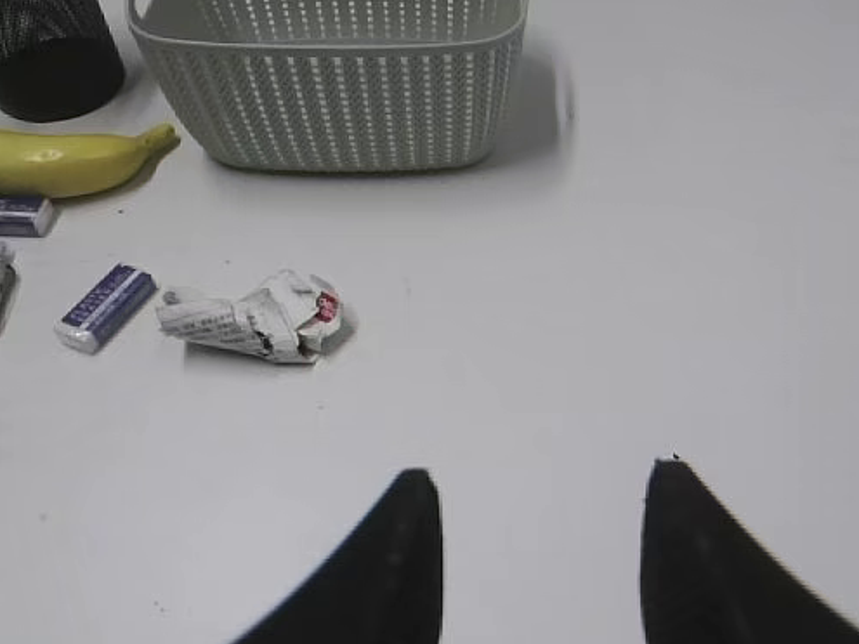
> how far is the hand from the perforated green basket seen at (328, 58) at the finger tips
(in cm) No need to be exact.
I'd put it at 37 centimeters.
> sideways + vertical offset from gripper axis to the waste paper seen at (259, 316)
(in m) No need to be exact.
The sideways and vertical offset from the gripper's axis to the waste paper seen at (259, 316) is 0.13 meters to the left and 0.08 meters down.
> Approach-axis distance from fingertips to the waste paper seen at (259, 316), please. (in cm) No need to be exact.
Roughly 28 centimeters ahead of the tips.
